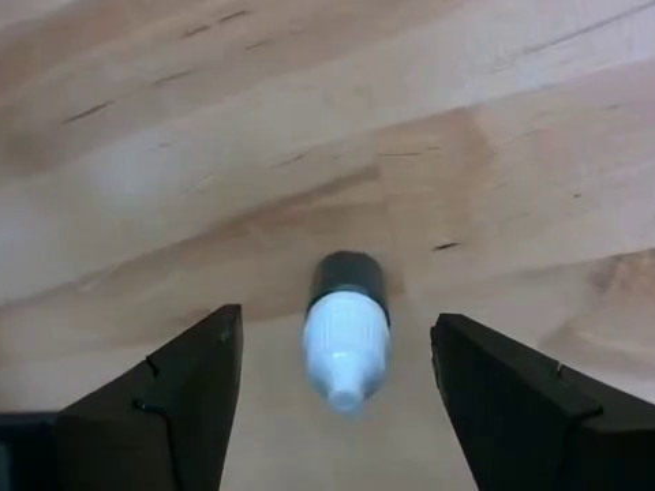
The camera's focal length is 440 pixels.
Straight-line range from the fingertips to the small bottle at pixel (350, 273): 0.6 inches.
